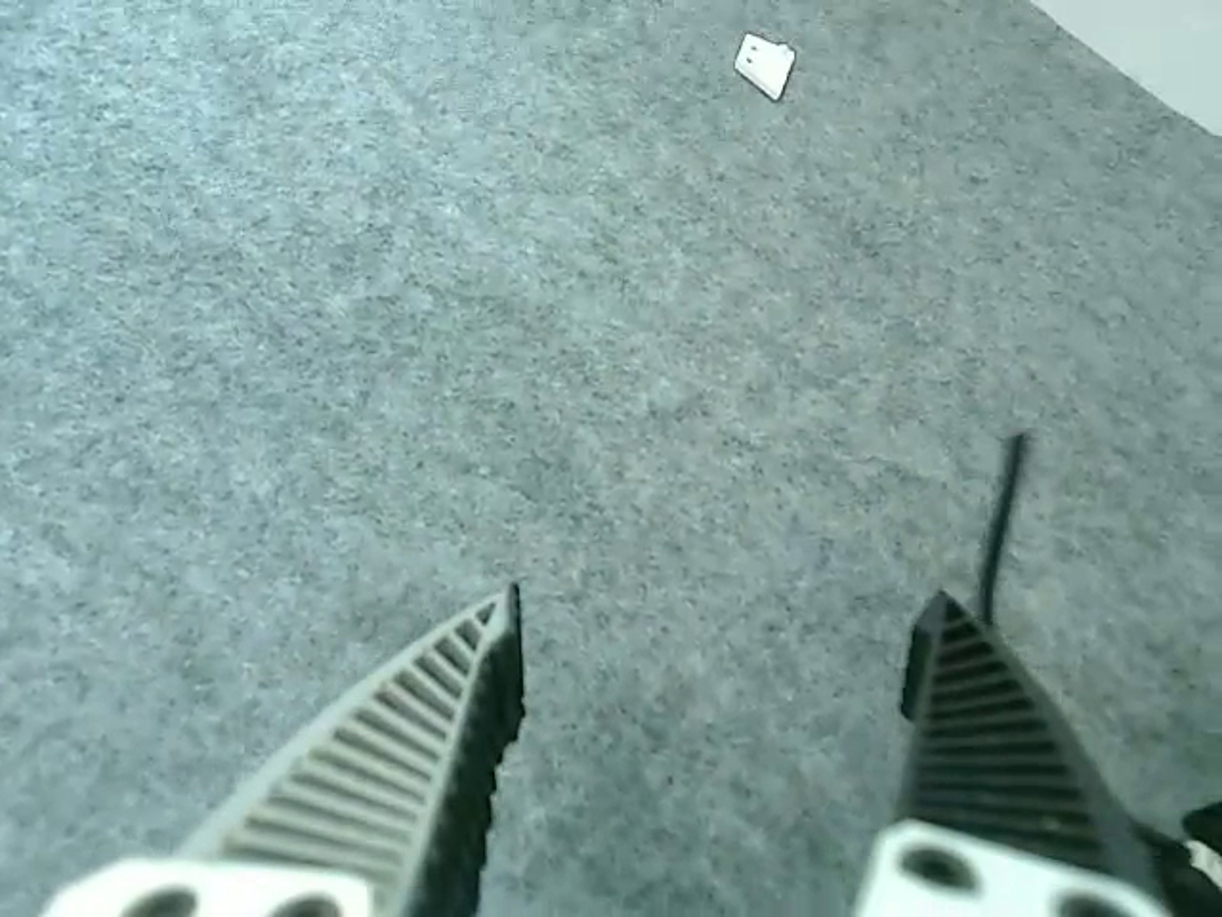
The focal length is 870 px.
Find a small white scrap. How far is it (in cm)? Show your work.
Position in the image: (766, 62)
Edge pixels: (738, 57), (787, 75)
Apparent size = sqrt((787 - 738)**2 + (75 - 57)**2) = 52 px
Physical size ~ 1.4 cm
Depth = focal length * physical size / apparent size = 870 * 1.4 / 52 = 23.4 cm
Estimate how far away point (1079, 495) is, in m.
0.216
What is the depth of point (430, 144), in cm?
20.3
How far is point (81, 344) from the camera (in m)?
0.165
